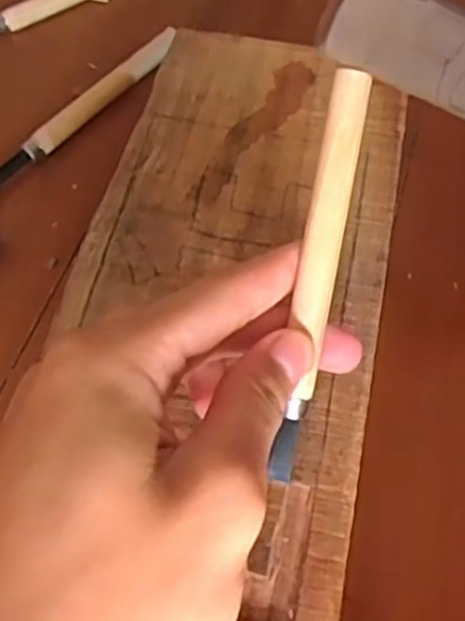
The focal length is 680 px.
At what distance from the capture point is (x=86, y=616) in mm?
130

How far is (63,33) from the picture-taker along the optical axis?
14.80 inches

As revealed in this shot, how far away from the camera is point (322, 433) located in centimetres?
22.2

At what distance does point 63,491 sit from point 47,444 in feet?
0.04

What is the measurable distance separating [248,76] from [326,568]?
0.21m

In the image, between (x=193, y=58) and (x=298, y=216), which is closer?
(x=298, y=216)

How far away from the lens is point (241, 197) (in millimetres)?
267

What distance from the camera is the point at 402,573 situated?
238 mm

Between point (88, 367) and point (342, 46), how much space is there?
11.3cm

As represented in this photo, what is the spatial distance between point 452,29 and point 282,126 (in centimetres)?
10.5

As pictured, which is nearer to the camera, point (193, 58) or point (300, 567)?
point (300, 567)

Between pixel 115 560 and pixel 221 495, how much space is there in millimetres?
25

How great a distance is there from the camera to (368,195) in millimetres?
267

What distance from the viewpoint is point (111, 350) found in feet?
0.53

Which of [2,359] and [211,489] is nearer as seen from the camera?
[211,489]

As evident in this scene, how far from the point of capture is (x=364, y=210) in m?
0.26

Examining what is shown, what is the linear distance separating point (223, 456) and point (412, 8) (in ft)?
0.43

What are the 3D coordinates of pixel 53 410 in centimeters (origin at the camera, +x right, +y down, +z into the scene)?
(-3.9, 2.1, 15.1)

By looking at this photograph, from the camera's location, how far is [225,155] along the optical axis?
0.28 metres

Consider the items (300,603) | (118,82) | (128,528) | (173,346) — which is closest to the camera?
(128,528)

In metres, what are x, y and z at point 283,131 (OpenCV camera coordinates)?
(0.022, -0.076, 0.282)

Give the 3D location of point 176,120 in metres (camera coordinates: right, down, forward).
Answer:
(-0.024, -0.082, 0.288)

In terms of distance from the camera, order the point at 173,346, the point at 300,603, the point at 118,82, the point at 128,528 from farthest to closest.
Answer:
1. the point at 118,82
2. the point at 300,603
3. the point at 173,346
4. the point at 128,528
